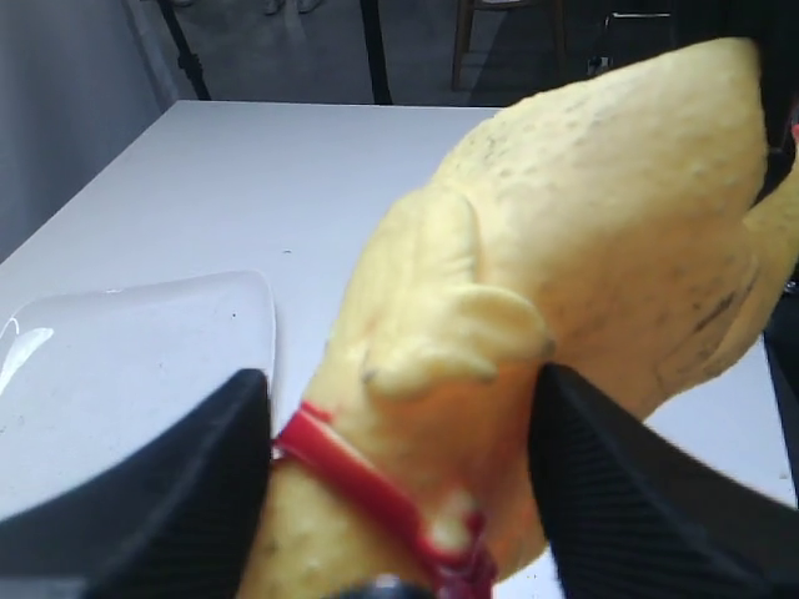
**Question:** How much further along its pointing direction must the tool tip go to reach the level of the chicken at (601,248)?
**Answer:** 1.1 cm

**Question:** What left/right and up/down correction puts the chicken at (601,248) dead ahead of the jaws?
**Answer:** Right: 3.7 cm; up: 3.5 cm

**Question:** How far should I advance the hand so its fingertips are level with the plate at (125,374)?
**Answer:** 32.0 cm

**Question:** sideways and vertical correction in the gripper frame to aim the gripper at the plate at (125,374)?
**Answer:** Left: 21.2 cm; down: 17.0 cm

